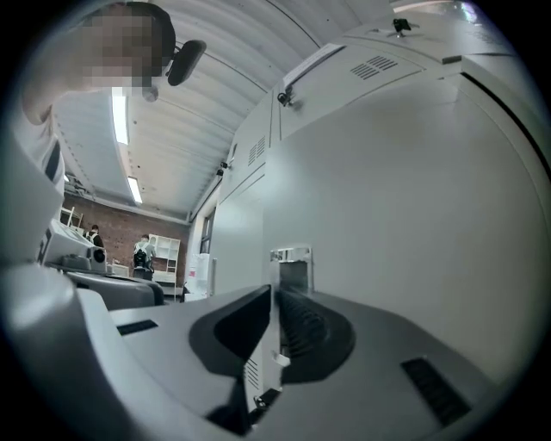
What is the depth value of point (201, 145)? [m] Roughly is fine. Looks like 1.72 m.
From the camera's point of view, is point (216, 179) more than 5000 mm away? no
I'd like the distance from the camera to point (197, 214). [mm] Close to 3641 mm.
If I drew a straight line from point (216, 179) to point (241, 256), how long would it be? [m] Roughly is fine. The distance is about 2.49 m.
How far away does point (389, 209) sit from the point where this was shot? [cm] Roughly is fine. Point (389, 209) sits about 9 cm away.
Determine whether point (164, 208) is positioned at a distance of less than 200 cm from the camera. no
